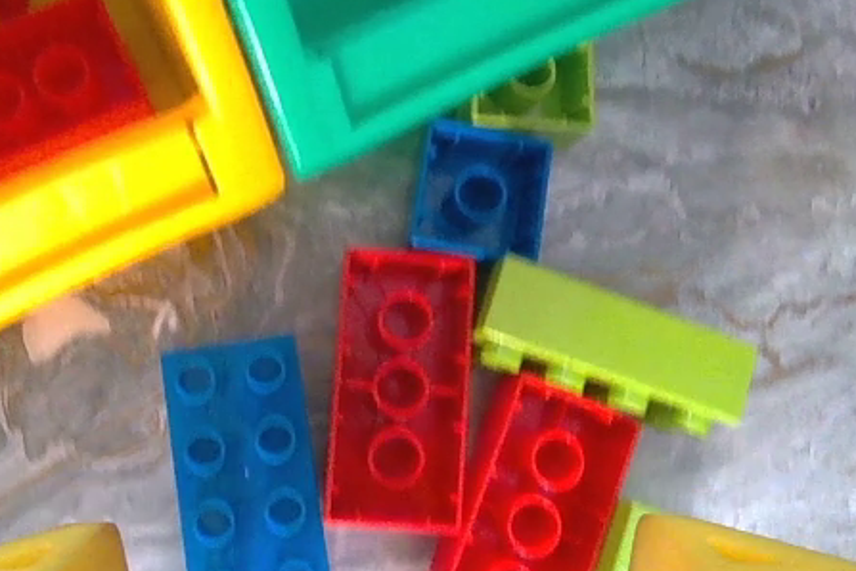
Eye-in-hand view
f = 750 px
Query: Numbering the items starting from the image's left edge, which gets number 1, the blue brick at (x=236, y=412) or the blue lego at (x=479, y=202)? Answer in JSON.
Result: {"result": "the blue brick"}
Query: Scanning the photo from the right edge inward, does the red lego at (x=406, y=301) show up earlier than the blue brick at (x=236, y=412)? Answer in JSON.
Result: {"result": "yes"}
